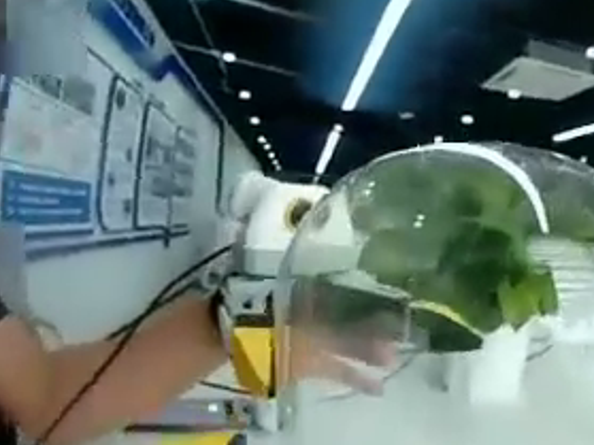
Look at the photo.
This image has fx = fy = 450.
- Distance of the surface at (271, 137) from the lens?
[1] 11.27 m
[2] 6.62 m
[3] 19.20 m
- 2
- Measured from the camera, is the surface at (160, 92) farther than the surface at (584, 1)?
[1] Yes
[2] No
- 1
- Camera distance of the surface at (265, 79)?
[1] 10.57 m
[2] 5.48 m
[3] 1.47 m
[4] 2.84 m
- 2
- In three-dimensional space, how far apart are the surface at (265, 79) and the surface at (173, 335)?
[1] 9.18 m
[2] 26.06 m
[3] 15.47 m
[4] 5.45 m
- 4
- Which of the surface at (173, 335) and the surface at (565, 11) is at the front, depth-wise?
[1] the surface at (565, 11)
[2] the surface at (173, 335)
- 2
